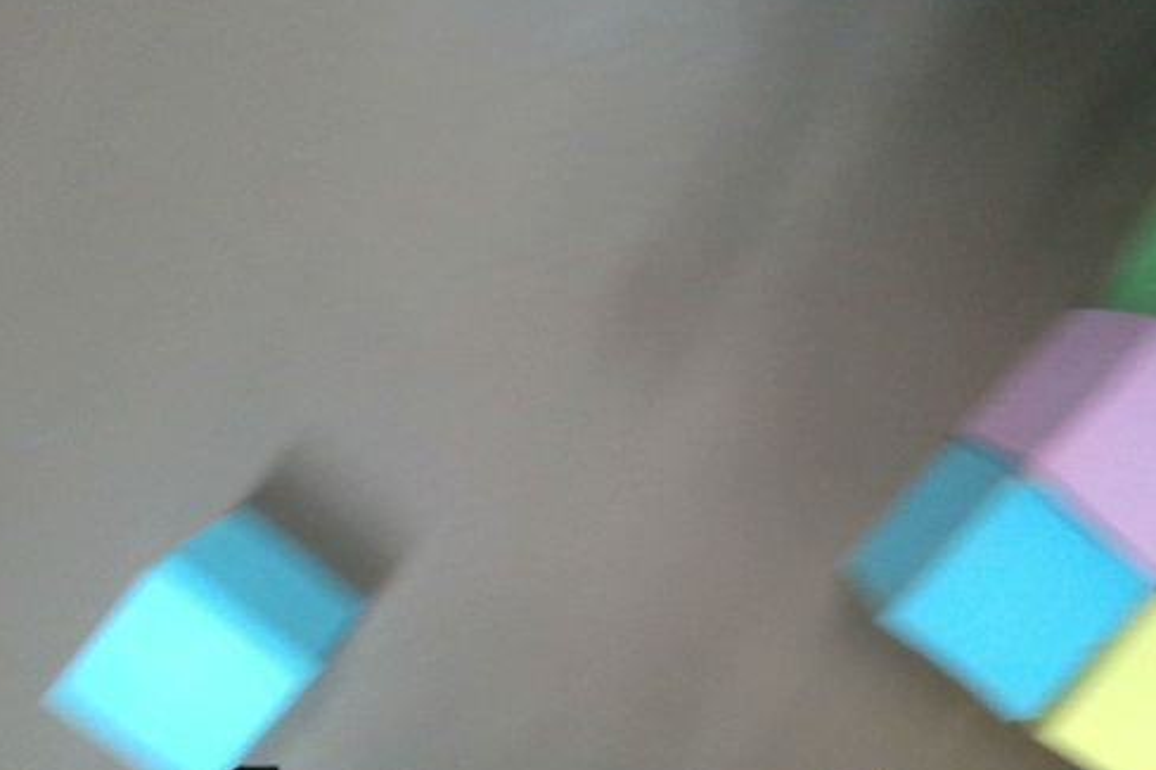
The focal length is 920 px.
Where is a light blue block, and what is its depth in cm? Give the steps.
Pixel: (219, 636)
Opposite edges: (130, 591), (283, 714)
Span in pixels = sqrt((283 - 130)^2 + (714 - 591)^2) = 196 px
Actual span ≈ 6.1 cm
Distance = focal length * actual span / span in pixels = 920 * 6.1 / 196 = 28.6 cm
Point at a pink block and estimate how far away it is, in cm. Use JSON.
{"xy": [1124, 411], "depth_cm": 27.3}
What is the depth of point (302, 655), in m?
0.296
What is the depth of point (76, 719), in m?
0.356
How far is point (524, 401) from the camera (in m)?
0.329
